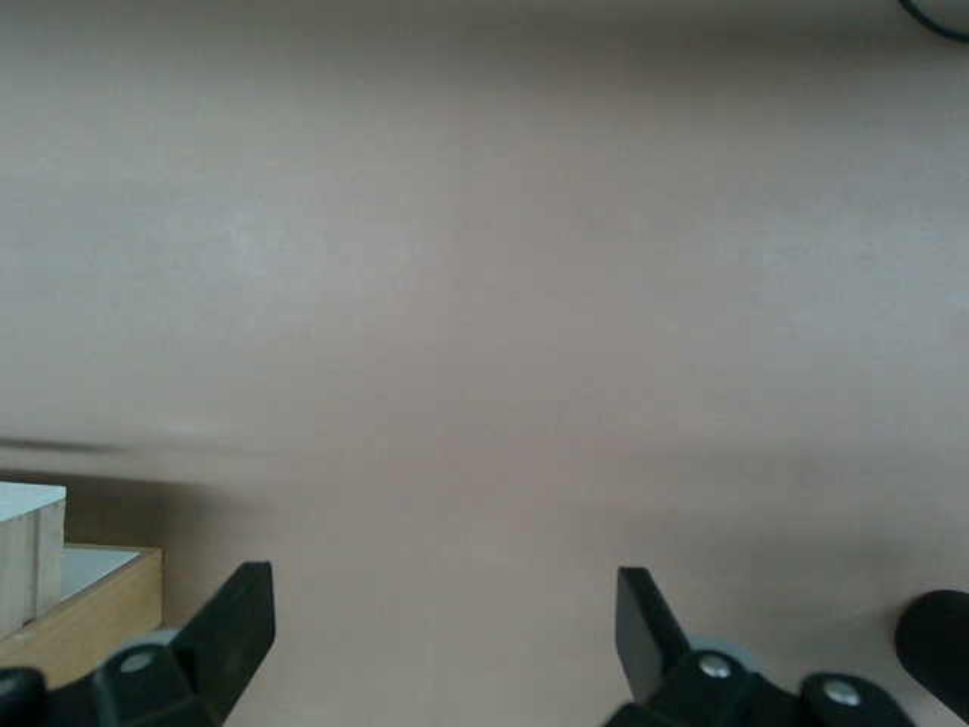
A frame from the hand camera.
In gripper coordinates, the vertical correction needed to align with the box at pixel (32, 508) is 7 cm down.
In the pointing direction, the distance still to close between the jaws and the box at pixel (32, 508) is 25 cm.
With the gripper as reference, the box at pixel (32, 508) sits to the left.
